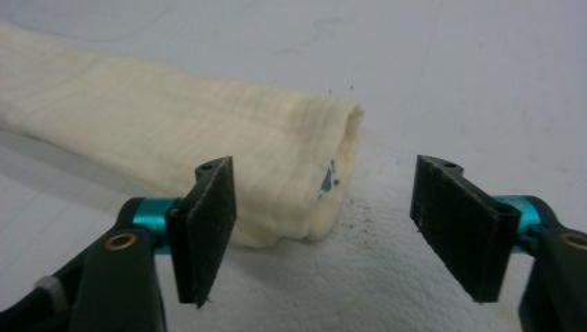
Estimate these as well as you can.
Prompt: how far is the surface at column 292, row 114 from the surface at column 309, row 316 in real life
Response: 0.085 m

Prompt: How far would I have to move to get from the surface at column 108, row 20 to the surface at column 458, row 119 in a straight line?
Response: 0.271 m

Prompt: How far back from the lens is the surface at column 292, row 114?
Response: 0.140 m

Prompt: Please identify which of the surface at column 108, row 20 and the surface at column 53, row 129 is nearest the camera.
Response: The surface at column 53, row 129

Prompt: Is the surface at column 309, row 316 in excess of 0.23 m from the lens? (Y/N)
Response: N

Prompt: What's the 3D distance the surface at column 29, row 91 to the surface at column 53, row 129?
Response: 0.036 m

